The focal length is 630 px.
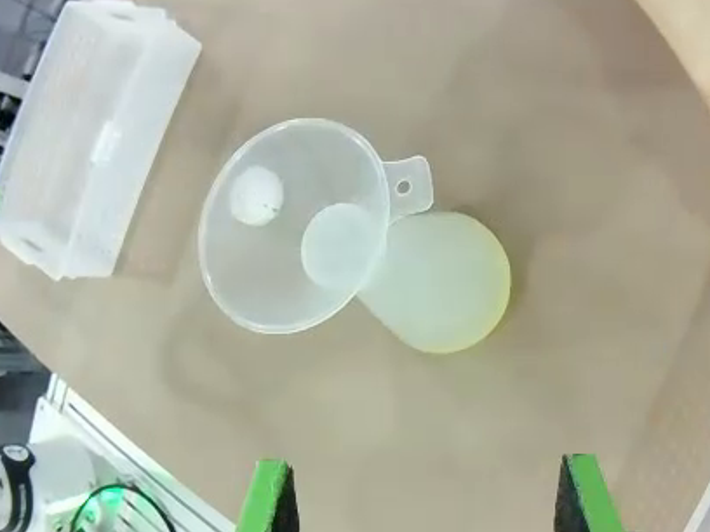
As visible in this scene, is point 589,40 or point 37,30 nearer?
point 589,40

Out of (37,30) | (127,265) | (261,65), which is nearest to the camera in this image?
(261,65)

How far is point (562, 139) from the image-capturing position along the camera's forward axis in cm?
44.7

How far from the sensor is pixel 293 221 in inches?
13.03

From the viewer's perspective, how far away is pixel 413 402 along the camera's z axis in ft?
1.542

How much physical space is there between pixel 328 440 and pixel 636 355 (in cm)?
25.0

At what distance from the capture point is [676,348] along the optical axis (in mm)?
386

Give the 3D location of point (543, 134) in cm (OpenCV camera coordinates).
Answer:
(13.9, -10.0, 45.4)

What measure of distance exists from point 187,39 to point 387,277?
0.412 metres

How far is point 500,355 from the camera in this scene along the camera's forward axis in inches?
17.50

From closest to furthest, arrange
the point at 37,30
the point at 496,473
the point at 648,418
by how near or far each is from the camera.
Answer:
the point at 648,418, the point at 496,473, the point at 37,30

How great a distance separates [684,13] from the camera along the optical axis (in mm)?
287

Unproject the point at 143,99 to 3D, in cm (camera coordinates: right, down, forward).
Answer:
(-21.2, -16.8, 59.7)

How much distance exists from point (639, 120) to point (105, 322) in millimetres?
552

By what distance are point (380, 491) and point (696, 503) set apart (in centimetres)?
23.9

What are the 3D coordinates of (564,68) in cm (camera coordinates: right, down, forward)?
(15.8, -15.5, 45.3)

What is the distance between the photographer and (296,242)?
33.5 centimetres

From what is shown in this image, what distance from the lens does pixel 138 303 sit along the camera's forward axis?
0.626m

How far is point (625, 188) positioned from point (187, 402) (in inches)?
16.82

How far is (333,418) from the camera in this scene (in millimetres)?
500

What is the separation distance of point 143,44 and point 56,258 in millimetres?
266

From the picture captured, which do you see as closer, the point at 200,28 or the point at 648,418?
the point at 648,418
